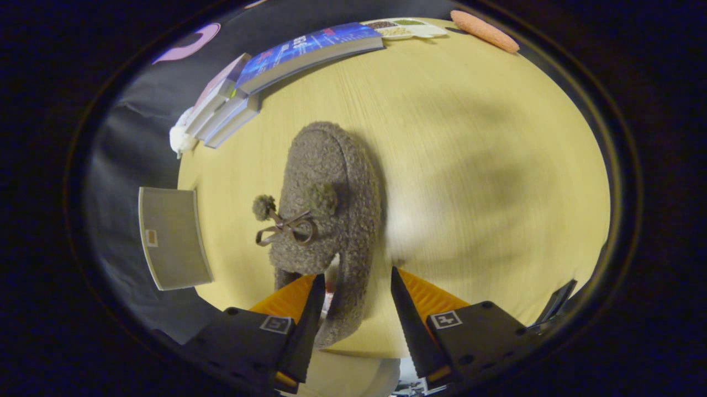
Prompt: How far is point (369,317) from where the picture was taken?
A: 18 centimeters B: 12 centimeters
Response: A: 18 centimeters

Prompt: Point (460,259) is how far from the camera?
A: 32 centimeters B: 70 centimeters C: 15 centimeters D: 7 centimeters
Response: C: 15 centimeters

Prompt: what is distance of point (413,288) to the camera
A: 19 centimeters B: 33 centimeters C: 11 centimeters D: 6 centimeters
Response: C: 11 centimeters

Prompt: How far apart are point (413,288) and point (331,178) in real space, point to point?
A: 30 centimeters B: 21 centimeters C: 11 centimeters D: 15 centimeters
Response: C: 11 centimeters

Prompt: Figure out whether point (228,209) or point (386,277) is nearer the camera.
A: point (386,277) B: point (228,209)
Response: A: point (386,277)

Prompt: Point (331,178) further away than point (212,216)?
A: No B: Yes
Response: A: No

Prompt: Kindly provide the distance between point (460,259) and point (228,209).
A: 18 centimeters B: 35 centimeters C: 67 centimeters
Response: B: 35 centimeters

Prompt: What distance separates point (369,317) from point (212,216)?
A: 5 centimeters B: 18 centimeters C: 9 centimeters D: 35 centimeters
Response: D: 35 centimeters

